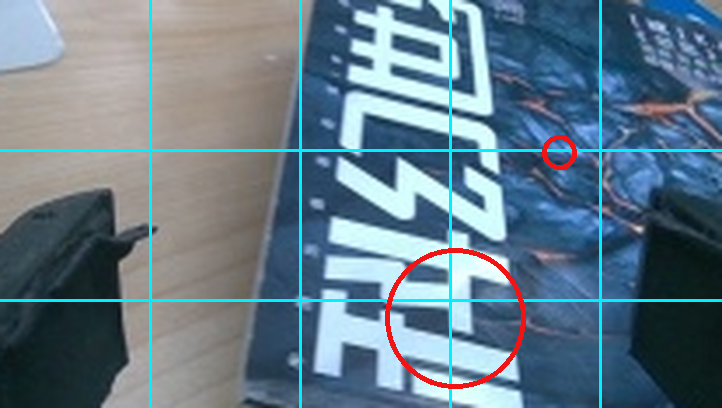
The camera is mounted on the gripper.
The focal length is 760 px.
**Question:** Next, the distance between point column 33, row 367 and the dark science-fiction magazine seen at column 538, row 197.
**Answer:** 13.9 centimetres.

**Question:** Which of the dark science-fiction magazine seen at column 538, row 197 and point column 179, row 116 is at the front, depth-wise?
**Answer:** The dark science-fiction magazine seen at column 538, row 197.

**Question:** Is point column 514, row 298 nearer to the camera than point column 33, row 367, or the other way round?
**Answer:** Point column 33, row 367.

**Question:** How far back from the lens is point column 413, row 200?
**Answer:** 17.3 centimetres.

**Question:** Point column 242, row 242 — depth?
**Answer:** 21.5 centimetres.

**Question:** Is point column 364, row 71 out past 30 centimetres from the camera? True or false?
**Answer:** False.

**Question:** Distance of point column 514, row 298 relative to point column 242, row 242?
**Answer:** 8.5 centimetres.

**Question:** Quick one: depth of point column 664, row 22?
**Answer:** 27.3 centimetres.

